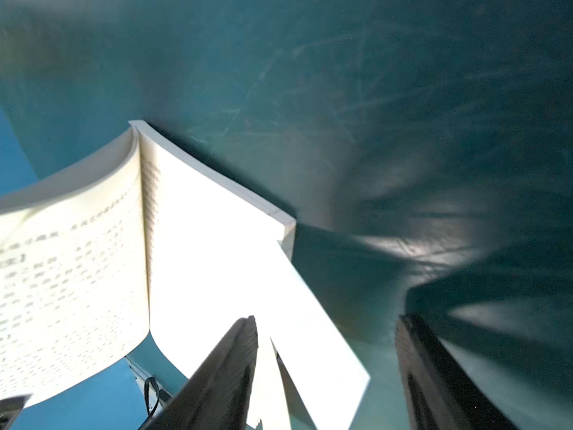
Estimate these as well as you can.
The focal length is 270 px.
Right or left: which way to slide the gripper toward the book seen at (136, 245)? left
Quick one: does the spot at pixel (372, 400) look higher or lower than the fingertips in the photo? lower
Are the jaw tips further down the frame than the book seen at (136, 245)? yes
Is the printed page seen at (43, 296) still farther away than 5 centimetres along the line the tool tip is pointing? no
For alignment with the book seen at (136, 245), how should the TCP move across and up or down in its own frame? 12.0 centimetres to the left, 2.0 centimetres down
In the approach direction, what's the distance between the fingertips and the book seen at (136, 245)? 7.5 centimetres
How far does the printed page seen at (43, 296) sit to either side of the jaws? 14.0 centimetres to the left
